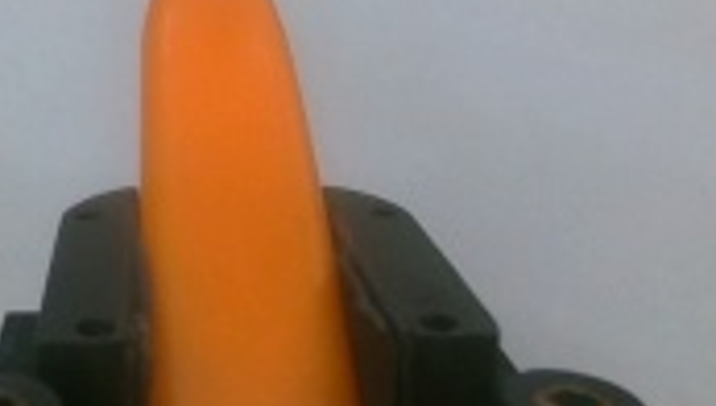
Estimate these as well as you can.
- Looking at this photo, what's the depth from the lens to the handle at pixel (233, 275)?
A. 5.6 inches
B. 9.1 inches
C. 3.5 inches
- C
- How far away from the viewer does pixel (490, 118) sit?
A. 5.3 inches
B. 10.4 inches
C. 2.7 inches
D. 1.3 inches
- B
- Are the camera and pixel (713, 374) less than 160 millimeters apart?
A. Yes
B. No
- B
